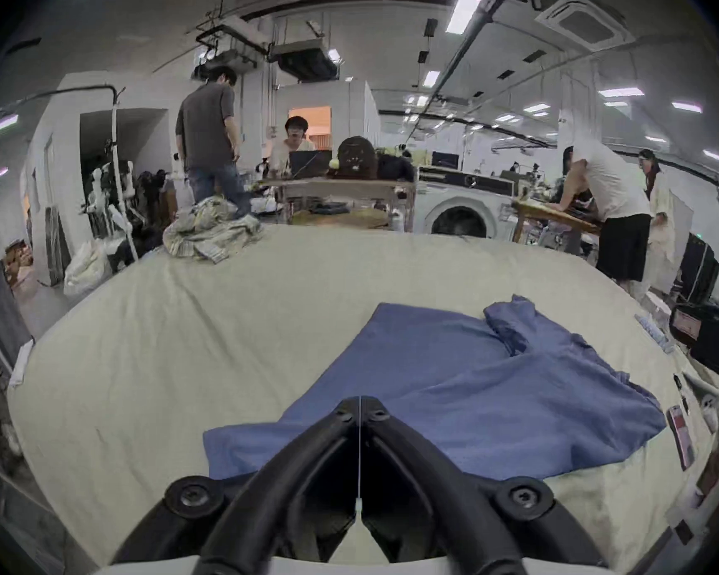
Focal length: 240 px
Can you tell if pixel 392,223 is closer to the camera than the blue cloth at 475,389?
No

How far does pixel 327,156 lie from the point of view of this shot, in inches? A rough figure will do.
Roughly 53 in

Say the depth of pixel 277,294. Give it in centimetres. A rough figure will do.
Roughly 47 cm

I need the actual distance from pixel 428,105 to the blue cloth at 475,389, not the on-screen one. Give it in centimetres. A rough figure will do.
Roughly 849 cm

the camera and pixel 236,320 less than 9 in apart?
No

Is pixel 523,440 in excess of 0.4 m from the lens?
No

